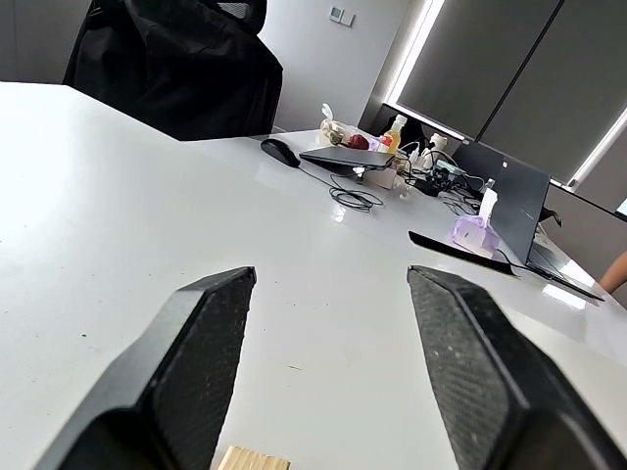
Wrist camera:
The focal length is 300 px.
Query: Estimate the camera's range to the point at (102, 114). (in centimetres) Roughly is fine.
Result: 51 centimetres from the camera.
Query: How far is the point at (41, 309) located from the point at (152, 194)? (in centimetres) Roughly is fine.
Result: My estimate is 21 centimetres.
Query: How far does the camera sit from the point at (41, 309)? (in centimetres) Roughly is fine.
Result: The depth is 20 centimetres.
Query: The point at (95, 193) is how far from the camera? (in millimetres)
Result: 328 millimetres from the camera.
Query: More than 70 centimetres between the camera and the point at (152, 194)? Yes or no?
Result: No.
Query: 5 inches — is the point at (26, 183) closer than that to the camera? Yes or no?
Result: No.
